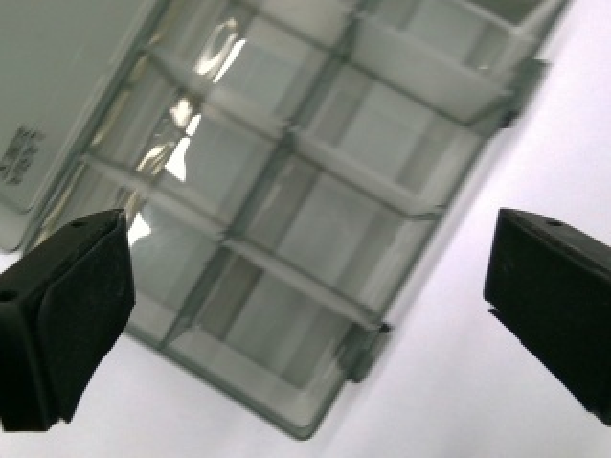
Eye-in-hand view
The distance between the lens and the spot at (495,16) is nineteen centimetres.
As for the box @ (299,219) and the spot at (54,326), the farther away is the box @ (299,219).
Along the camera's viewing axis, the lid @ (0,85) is nineteen centimetres out.
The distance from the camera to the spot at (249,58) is nineteen centimetres.
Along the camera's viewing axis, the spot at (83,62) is nineteen centimetres out.
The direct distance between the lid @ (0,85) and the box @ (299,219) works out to fifteen centimetres.
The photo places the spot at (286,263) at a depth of nineteen centimetres.
